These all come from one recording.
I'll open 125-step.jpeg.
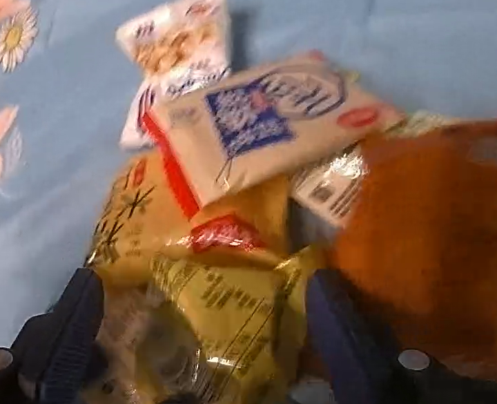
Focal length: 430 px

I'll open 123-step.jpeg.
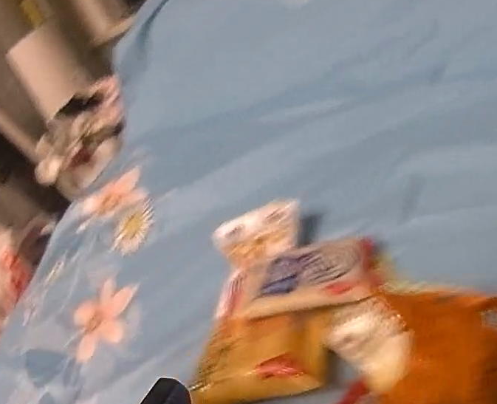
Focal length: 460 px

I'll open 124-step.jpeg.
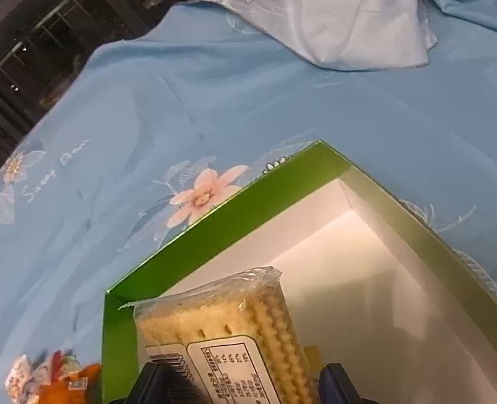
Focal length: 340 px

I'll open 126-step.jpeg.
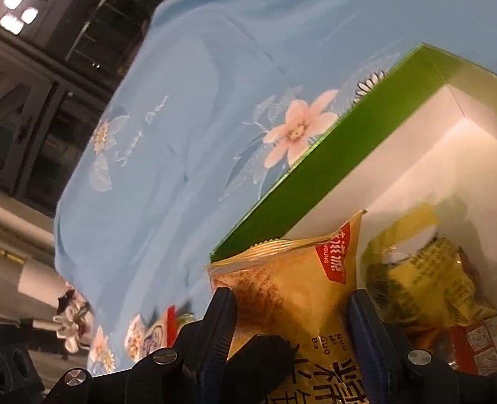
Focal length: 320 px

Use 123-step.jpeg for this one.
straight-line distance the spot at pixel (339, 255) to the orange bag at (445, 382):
5.1 inches
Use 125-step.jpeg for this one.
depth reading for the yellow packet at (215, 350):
4.6 inches
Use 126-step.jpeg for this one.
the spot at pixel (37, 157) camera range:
46.7 inches
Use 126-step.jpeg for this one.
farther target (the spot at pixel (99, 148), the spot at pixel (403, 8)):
the spot at pixel (99, 148)
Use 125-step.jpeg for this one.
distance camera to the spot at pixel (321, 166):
6.0 inches
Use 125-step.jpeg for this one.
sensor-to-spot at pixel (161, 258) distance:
5.6 inches
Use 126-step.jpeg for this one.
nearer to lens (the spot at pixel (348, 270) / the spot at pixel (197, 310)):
the spot at pixel (348, 270)
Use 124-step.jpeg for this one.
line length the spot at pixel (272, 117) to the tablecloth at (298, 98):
1.9 inches
